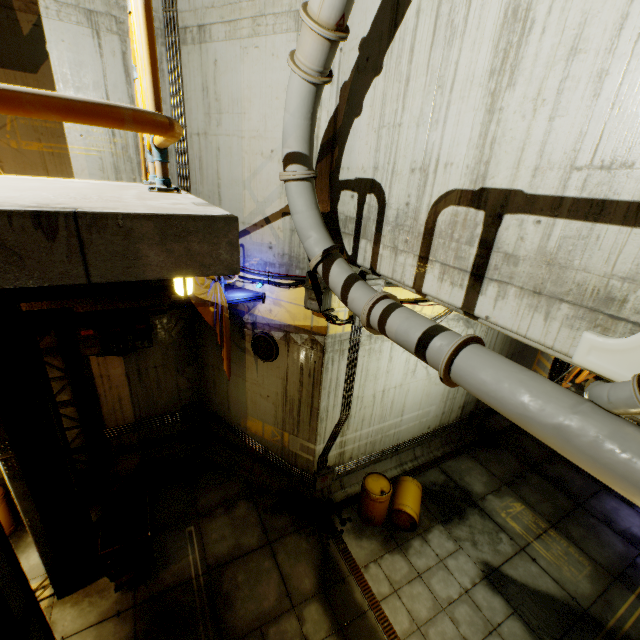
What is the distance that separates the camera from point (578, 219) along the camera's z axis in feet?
9.04

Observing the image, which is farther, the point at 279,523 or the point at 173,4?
the point at 279,523

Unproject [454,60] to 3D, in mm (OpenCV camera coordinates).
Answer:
(1506, -2906, 3584)

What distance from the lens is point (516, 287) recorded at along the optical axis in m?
3.29

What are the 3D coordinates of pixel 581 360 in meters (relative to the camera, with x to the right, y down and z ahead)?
(2.27, 0.35, 2.78)

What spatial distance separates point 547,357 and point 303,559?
39.8 ft

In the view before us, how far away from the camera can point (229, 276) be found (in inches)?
313

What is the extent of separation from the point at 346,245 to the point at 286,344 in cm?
310

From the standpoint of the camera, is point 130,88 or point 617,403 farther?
point 130,88

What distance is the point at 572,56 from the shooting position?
8.70 feet

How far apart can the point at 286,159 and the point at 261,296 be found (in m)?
3.45

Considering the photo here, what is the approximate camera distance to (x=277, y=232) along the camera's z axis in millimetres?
7004

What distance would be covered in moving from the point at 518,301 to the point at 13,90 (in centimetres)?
379

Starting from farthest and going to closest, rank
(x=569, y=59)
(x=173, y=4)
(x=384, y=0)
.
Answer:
(x=173, y=4), (x=384, y=0), (x=569, y=59)

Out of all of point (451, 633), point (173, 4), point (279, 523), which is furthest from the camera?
point (279, 523)

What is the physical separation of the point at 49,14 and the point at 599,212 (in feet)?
30.1

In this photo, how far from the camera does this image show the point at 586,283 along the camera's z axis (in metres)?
2.76

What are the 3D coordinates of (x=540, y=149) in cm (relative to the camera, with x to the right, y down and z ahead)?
(203, -157, 294)

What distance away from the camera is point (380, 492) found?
8.45 meters

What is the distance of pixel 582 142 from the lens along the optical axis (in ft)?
8.74

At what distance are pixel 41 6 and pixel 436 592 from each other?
1435cm

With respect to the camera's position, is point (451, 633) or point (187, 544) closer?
point (451, 633)

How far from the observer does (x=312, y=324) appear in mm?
7367
